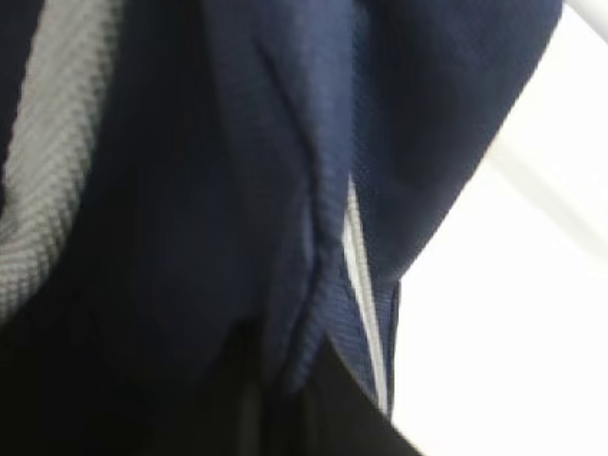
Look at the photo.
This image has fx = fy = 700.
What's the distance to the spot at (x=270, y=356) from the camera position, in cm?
10.4 cm.
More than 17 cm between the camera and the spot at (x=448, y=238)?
Yes.
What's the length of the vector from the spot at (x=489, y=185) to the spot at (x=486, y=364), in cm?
11.9 cm.
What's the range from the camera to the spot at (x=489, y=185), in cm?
46.3 cm.
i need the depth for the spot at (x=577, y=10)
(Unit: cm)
65.1 cm.
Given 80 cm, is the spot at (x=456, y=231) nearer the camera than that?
Yes.
